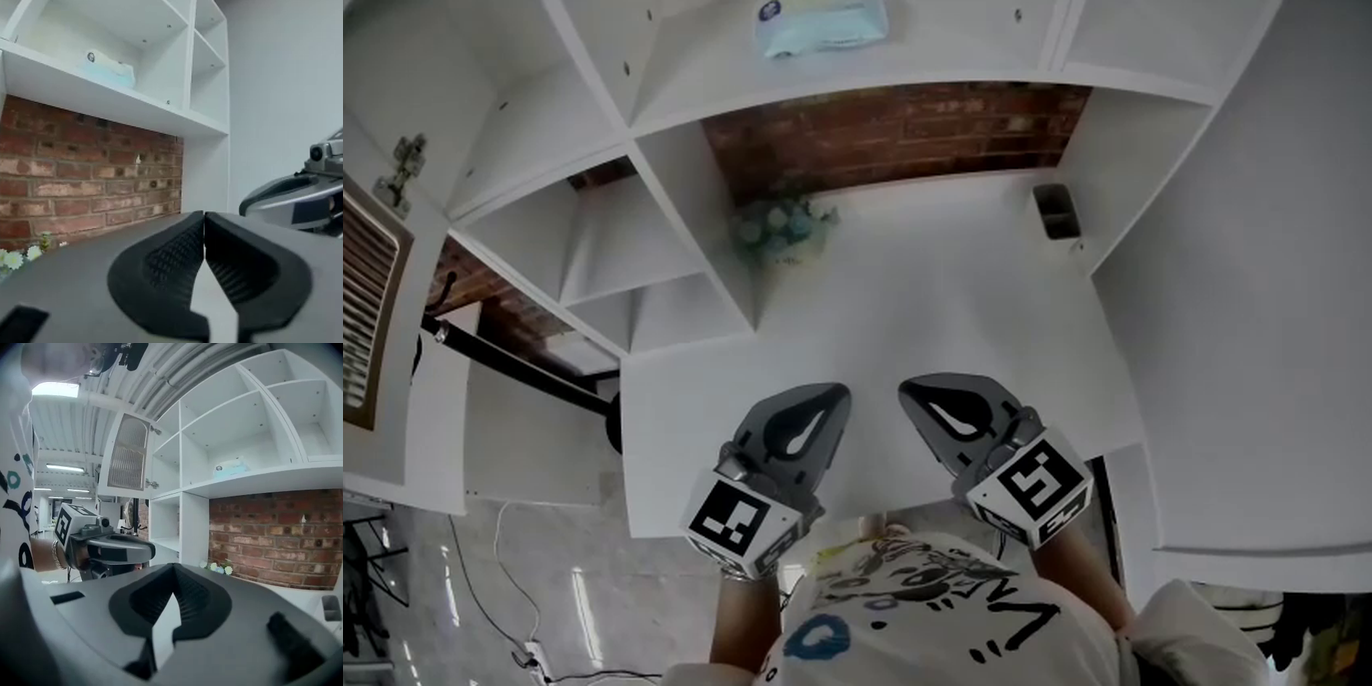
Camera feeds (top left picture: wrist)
Question: How far from the camera would you say the small pack at (108,72) is in cm?
Answer: Seen from the camera, the small pack at (108,72) lies at a depth of 31.5 centimetres.

Question: I need to know if the surface at (177,54) is closer than 67 centimetres to the camera. Return a boolean.
Answer: true

Question: The surface at (137,212): how much farther than the surface at (52,137) in cm?
Answer: Depth-wise, the surface at (137,212) exceeds the surface at (52,137) by 26.7 centimetres.

Question: Of the surface at (184,232) and the surface at (72,196), which lies nearer to the camera?
Answer: Measured from the camera, the closer of the surface at (184,232) and the surface at (72,196) is the surface at (184,232).

Question: Depth of the surface at (322,60) from the viewer in cm?
Answer: From where the picture was taken, the surface at (322,60) is about 53.5 centimetres away.

Question: How far from the camera would you say the surface at (274,117) is in cm?
Answer: Relative to the camera, the surface at (274,117) sits at a depth of 76.5 centimetres.

